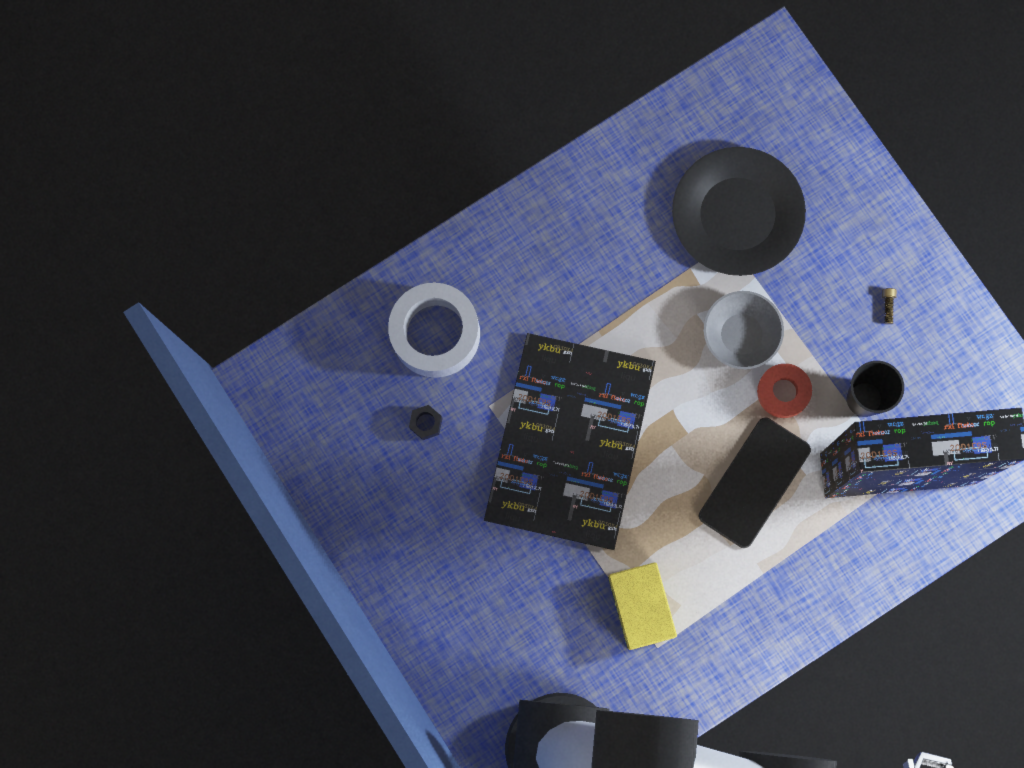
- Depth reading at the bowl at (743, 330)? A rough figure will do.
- 2.3 m
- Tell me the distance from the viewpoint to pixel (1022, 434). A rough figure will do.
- 2.0 m
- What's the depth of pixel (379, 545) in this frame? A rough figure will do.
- 2.3 m
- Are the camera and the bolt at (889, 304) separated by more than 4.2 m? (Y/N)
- N
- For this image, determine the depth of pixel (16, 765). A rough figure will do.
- 2.9 m
